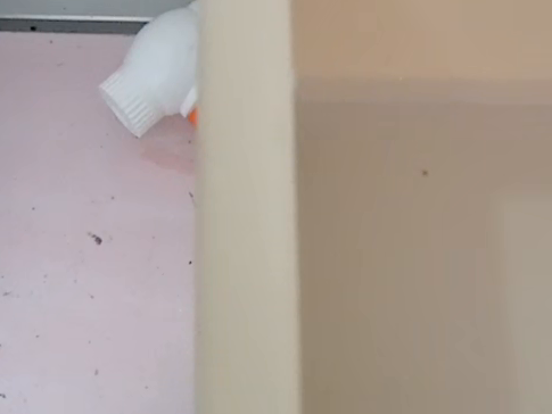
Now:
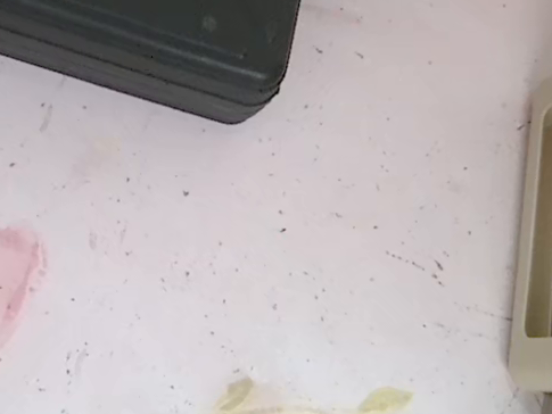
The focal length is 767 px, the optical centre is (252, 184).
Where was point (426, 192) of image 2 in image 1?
out of view
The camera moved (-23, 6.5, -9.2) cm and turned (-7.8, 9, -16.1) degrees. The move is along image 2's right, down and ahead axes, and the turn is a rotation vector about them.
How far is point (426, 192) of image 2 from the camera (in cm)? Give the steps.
In image 1: out of view, so can't triangulate
Depth ≈ 40.3 cm
